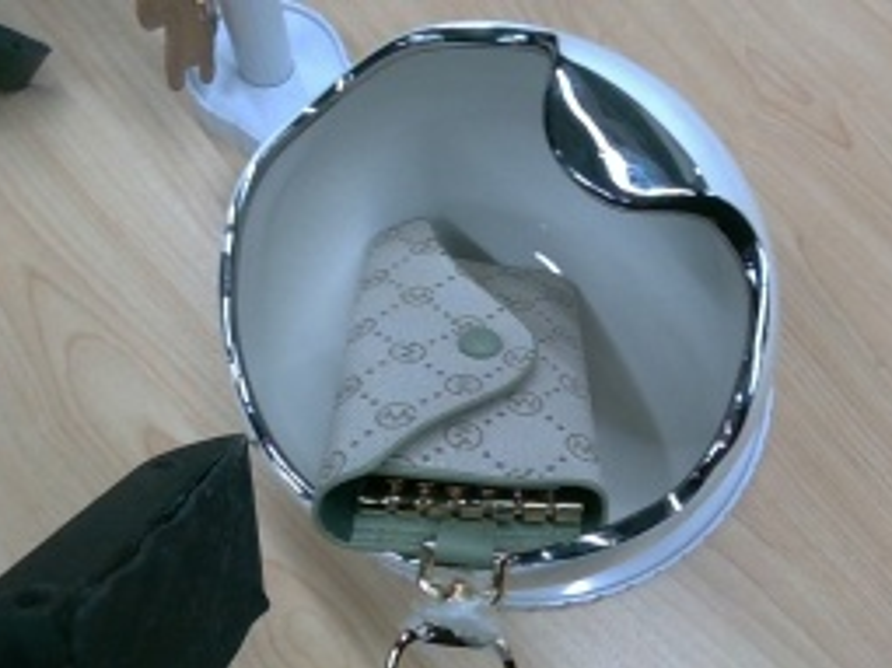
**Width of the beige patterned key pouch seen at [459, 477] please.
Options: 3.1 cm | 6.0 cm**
6.0 cm

